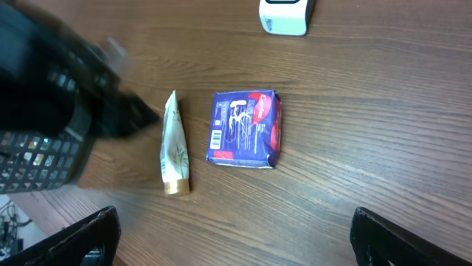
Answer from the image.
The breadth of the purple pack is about 12.3 cm.
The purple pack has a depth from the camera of 40.2 cm.
